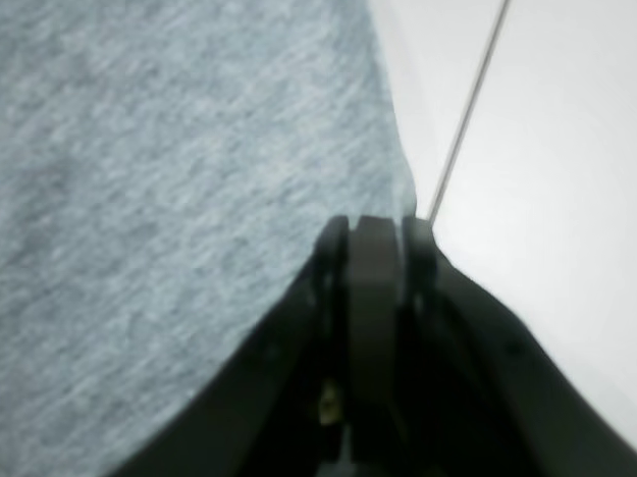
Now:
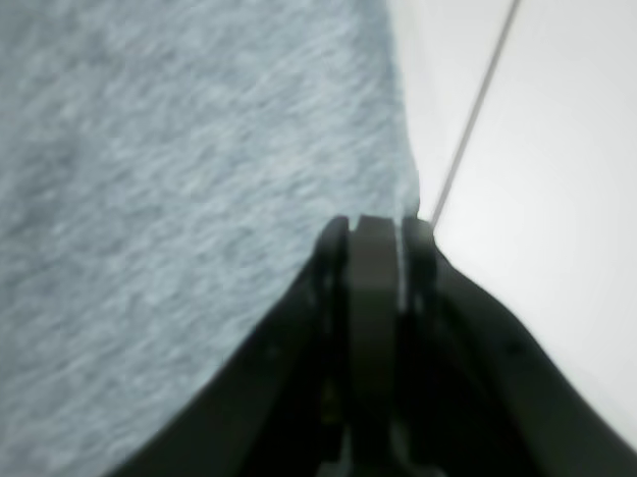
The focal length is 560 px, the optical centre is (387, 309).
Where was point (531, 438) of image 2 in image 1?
on the gripper
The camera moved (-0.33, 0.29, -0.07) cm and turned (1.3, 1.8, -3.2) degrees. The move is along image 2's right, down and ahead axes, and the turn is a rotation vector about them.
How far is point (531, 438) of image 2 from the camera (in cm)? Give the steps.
Match in image 1: it moves with the camera, so can't triangulate
Estimated depth ~ 6.3 cm
